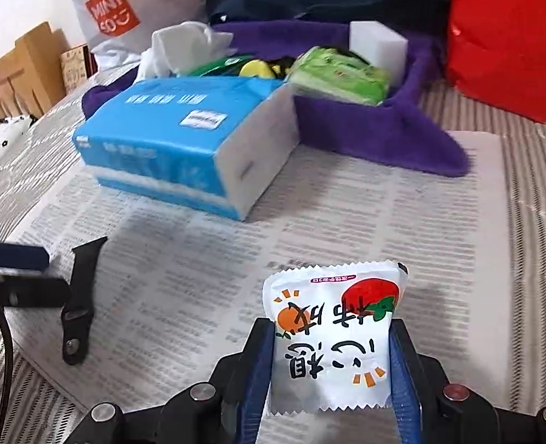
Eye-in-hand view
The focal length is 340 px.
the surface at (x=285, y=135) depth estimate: 22.9 cm
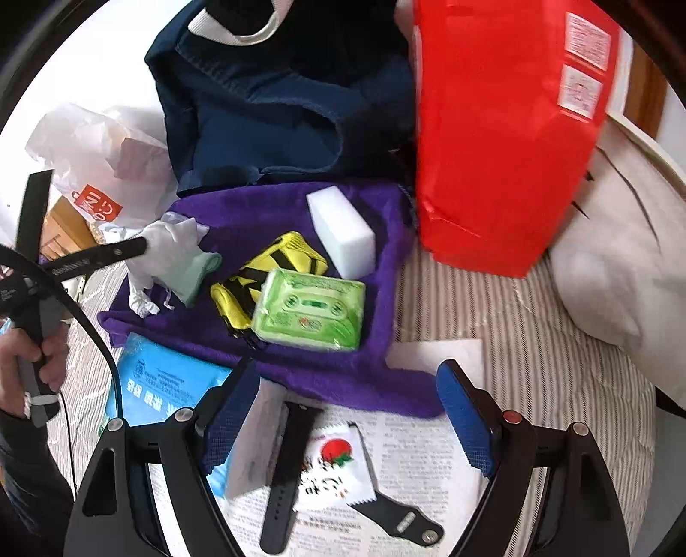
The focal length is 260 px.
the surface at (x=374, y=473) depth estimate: 15.5 cm
